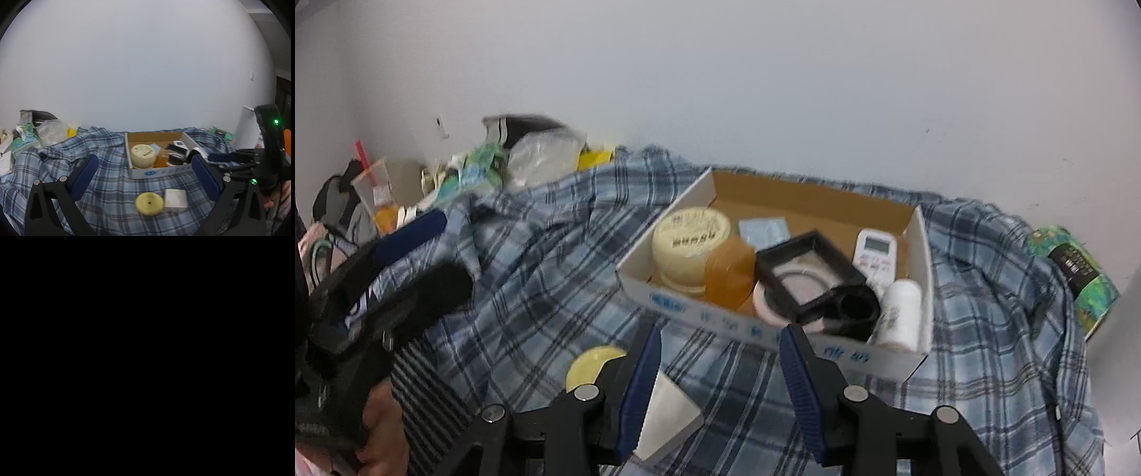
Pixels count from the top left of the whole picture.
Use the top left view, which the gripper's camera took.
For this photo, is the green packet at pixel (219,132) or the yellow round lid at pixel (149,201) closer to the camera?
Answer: The yellow round lid.
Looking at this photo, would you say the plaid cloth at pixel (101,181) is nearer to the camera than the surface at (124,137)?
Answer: Yes.
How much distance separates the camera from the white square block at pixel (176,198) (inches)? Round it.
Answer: About 7 in.
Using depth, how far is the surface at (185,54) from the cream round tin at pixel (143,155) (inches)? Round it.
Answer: About 19 in.
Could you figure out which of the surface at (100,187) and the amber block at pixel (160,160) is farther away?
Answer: The amber block at pixel (160,160).
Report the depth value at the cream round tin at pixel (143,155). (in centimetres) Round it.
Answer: About 27 cm.
